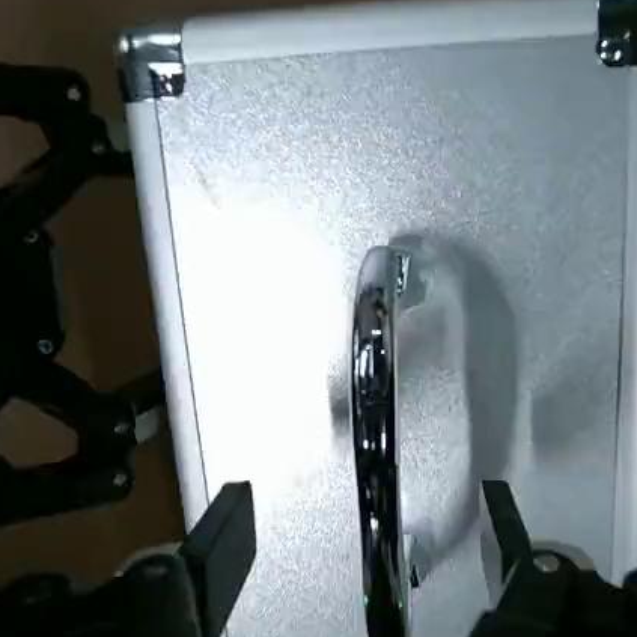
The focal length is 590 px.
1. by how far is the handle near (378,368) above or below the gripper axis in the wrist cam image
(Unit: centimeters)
3.9 centimeters up
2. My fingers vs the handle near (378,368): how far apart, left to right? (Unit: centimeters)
0.3 centimeters to the right
